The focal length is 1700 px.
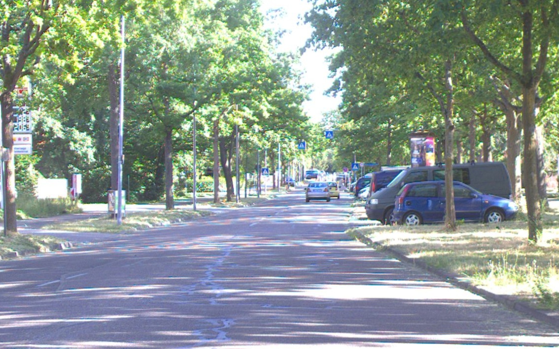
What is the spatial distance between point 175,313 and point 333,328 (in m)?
2.58

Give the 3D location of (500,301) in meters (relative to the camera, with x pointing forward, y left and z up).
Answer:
(21.14, -2.76, -1.58)

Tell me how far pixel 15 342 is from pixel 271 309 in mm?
4391

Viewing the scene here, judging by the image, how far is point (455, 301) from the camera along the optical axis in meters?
21.2

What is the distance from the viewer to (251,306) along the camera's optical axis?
64.8 ft

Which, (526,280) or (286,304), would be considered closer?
(286,304)

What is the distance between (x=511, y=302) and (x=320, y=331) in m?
5.09

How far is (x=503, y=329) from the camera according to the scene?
1728cm

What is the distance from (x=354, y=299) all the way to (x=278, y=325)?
4.06m

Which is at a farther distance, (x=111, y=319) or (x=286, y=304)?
(x=286, y=304)

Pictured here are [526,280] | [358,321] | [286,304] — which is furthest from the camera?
[526,280]

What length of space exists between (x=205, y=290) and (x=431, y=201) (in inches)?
1122

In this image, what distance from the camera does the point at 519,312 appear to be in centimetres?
1955

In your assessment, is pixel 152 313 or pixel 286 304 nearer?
pixel 152 313

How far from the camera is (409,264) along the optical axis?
29.5 m

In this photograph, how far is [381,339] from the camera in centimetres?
1597

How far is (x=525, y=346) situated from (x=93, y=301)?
6.94m

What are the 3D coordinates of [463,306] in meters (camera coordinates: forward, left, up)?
(20.20, -2.20, -1.56)

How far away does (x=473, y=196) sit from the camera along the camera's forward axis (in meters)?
50.6

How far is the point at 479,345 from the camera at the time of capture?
50.9 feet

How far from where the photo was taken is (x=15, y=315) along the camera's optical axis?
63.5ft

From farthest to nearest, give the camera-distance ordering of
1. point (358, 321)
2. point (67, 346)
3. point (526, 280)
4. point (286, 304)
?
point (526, 280) > point (286, 304) > point (358, 321) > point (67, 346)

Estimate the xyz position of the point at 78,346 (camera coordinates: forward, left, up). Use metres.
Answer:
(15.31, 1.82, -1.55)
